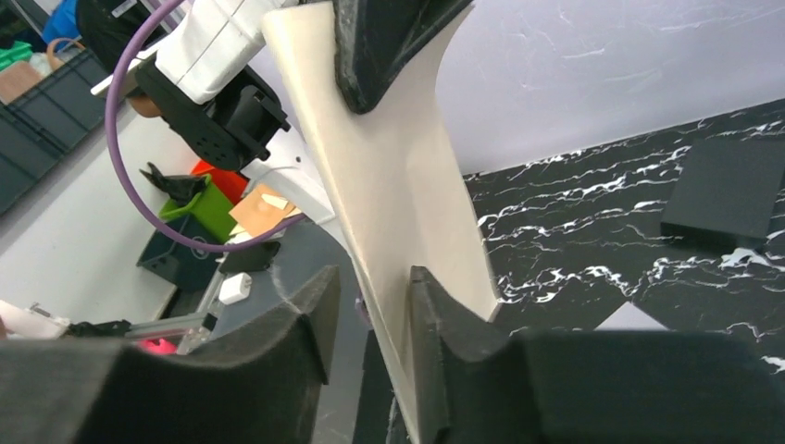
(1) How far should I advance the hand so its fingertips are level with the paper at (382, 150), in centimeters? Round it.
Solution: approximately 2 cm
